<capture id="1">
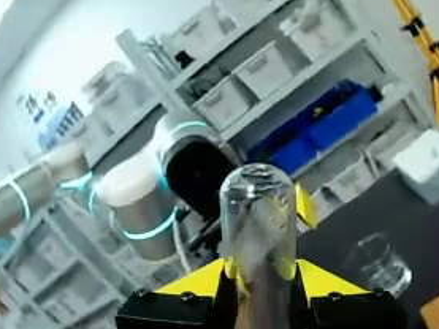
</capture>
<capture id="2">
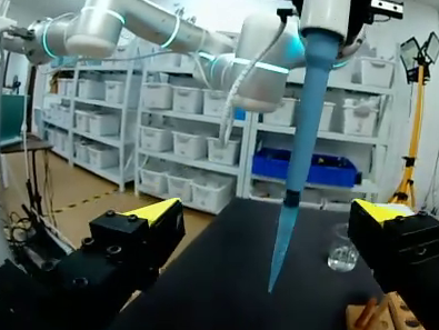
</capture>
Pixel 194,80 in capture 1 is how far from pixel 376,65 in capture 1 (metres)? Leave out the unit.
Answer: 1.29
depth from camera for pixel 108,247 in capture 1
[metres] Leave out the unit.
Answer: 2.68
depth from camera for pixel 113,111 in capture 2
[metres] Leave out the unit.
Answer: 2.95
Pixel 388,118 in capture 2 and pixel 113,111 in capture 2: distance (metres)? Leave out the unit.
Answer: 3.27
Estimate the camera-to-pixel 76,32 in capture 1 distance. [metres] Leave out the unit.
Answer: 2.42
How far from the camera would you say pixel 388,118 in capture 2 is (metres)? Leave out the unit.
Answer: 1.73
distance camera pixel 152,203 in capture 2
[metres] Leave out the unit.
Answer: 2.36
